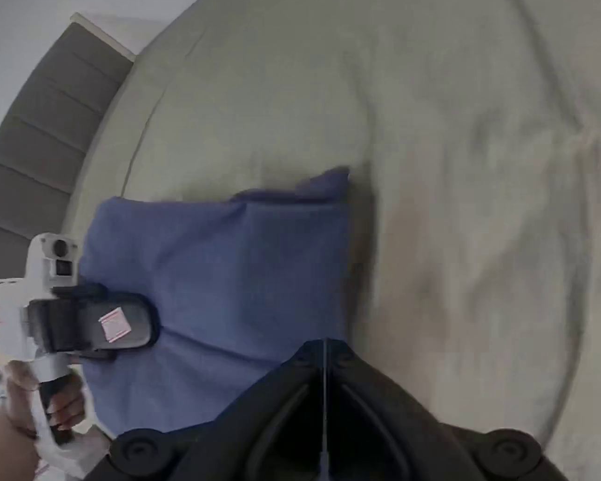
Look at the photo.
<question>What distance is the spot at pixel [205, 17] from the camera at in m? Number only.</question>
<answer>0.432</answer>
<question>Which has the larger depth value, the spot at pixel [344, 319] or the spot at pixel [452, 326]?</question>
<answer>spot at pixel [344, 319]</answer>
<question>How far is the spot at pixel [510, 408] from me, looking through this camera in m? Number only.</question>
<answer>0.080</answer>
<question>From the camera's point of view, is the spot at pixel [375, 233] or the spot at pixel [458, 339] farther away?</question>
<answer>spot at pixel [375, 233]</answer>
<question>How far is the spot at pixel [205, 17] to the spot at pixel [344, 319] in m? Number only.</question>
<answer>0.663</answer>
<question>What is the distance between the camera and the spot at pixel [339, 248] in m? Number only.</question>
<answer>0.146</answer>
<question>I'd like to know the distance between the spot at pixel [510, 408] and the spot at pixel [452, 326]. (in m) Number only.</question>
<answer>0.054</answer>
